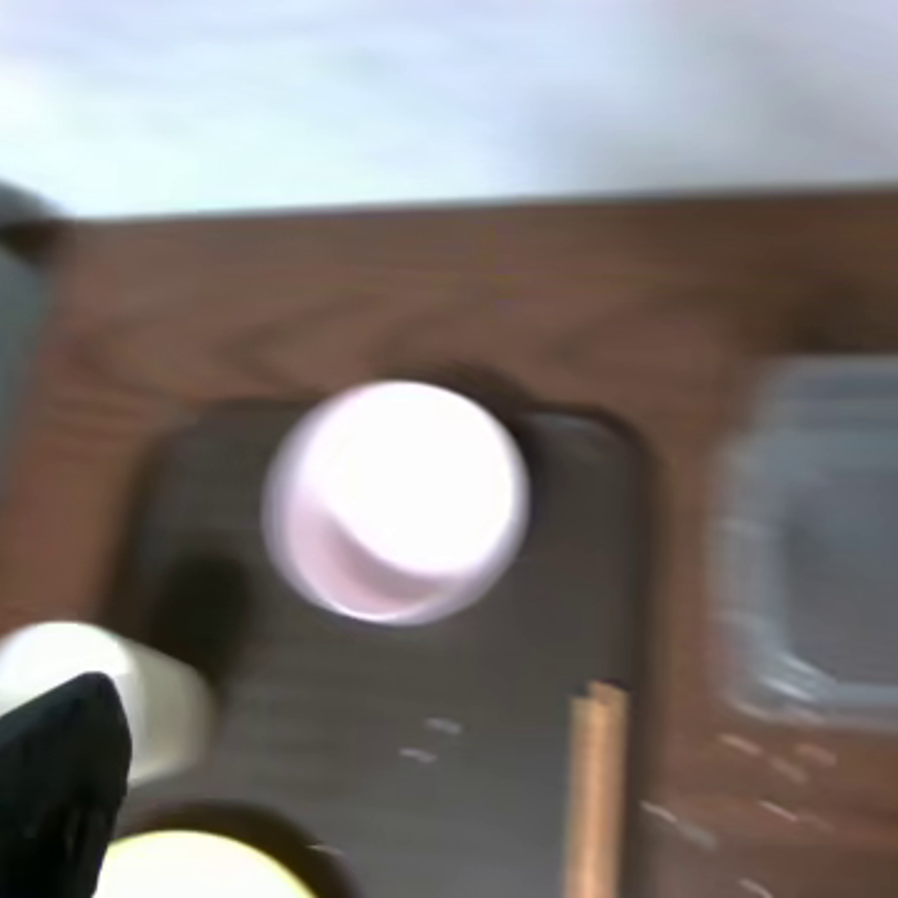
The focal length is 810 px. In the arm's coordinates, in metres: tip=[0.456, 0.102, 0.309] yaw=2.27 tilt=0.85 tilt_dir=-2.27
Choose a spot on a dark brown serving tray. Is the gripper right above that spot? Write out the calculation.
Dark brown serving tray: at (385, 762)
Going straight down, the gripper lands at: (636, 780)
Error right in the image ≈ -0.122 m
Error up in the image ≈ 0.007 m
Image right, in the arm's axes = (cos(yaw), sin(yaw)) = (cos(2.27), sin(2.27)) = (-0.644, 0.765)
Image up, in the arm's axes = (-sin(yaw), cos(yaw)) = (-0.765, -0.644)
Move = error right * image right + error up * image up = -0.122 * (-0.644, 0.765) + 0.007 * (-0.765, -0.644) = (0.073, -0.098) m
Goal = tip + move = (0.456, 0.102) + (0.073, -0.098) = (0.529, 0.004) m
Length of the move = sqrt(0.073^2 + (-0.098)^2) = 0.122 m
Lined up (within 0.02 m)? 0.122 >= 0.02, so no
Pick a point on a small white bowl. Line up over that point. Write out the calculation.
Small white bowl: at (397, 477)
Going straight down, the gripper lands at: (636, 780)
Error right in the image ≈ -0.118 m
Error up in the image ≈ 0.150 m
Image right, in the arm's axes = (cos(yaw), sin(yaw)) = (cos(2.27), sin(2.27)) = (-0.644, 0.765)
Image up, in the arm's axes = (-sin(yaw), cos(yaw)) = (-0.765, -0.644)
Move = error right * image right + error up * image up = -0.118 * (-0.644, 0.765) + 0.150 * (-0.765, -0.644) = (-0.039, -0.187) m
Goal = tip + move = (0.456, 0.102) + (-0.039, -0.187) = (0.417, -0.085) m
Length of the move = sqrt((-0.039)^2 + (-0.187)^2) = 0.191 m
Lined up already (within 0.02 m)? 0.191 >= 0.02, so no
